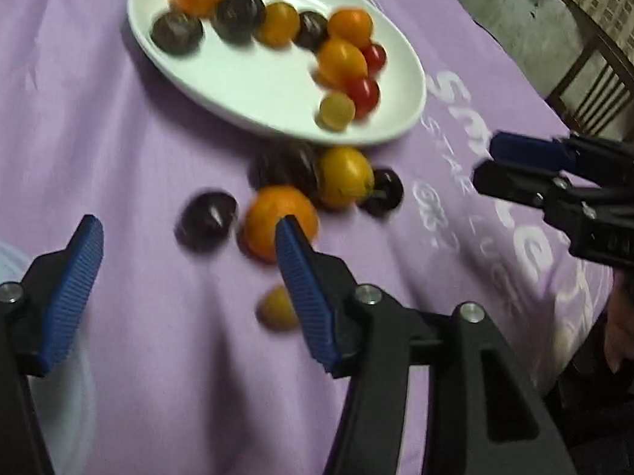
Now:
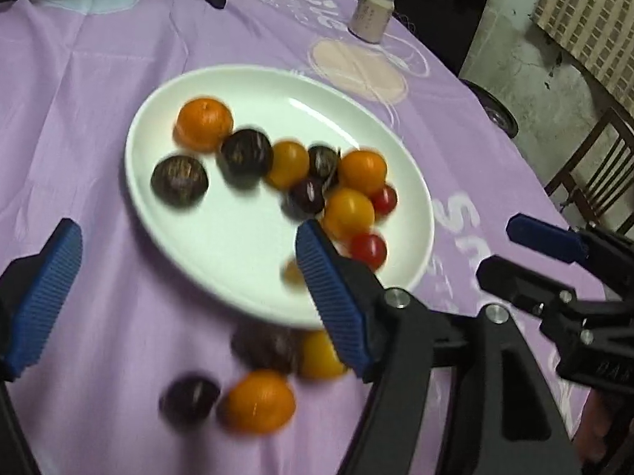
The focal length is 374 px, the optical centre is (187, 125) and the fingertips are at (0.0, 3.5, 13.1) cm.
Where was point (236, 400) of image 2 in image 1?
[257, 230]
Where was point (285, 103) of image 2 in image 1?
out of view
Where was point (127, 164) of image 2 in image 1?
[130, 19]
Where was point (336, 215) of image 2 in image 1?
[330, 60]
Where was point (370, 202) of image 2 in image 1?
[360, 53]
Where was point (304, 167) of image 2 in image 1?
[295, 25]
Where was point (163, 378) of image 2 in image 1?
[179, 198]
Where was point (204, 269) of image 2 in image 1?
[210, 95]
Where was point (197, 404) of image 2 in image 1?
[215, 223]
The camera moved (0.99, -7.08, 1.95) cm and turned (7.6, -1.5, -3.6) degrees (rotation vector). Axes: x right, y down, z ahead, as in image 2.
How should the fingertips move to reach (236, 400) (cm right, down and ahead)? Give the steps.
Match in image 1: (257, 230)
Lens distortion: too large to triangulate
Depth ≈ 14.8 cm
Right of the camera ≈ 2.5 cm
Down from the camera ≈ 13.8 cm
Offset = (right, down, depth) − fingertips = (2.5, 13.8, 14.8) − (0.0, 3.5, 13.1) = (2.5, 10.3, 1.7) cm
Between the fingers? no
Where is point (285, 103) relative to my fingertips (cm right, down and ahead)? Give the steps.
Match in image 1: out of view, so can't triangulate
Depth ≈ 36.4 cm
Right of the camera ≈ 9.8 cm
Down from the camera ≈ -2.2 cm
Offset = (right, down, depth) − fingertips = (9.8, -2.2, 36.4) − (0.0, 3.5, 13.1) = (9.8, -5.7, 23.3) cm
Between the fingers? no
